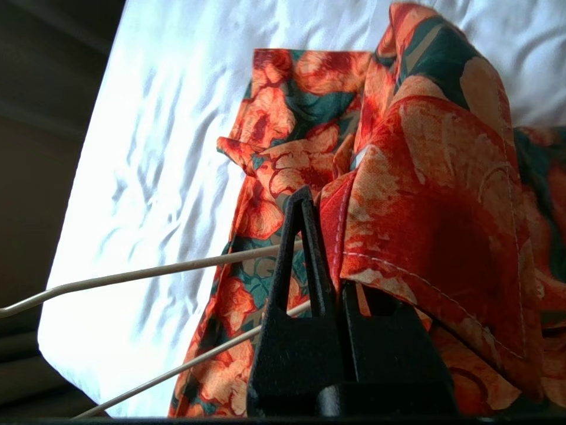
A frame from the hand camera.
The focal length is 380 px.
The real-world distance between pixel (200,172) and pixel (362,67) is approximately 26.3 centimetres.
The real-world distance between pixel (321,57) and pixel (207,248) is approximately 29.0 centimetres.
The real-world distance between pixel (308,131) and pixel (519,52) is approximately 23.3 centimetres.
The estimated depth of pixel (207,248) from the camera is 52.2 centimetres.
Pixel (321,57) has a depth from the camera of 46.9 centimetres.
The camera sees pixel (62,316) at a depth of 62.6 centimetres.
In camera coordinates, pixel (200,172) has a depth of 54.7 centimetres.
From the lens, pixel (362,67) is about 43.9 centimetres away.
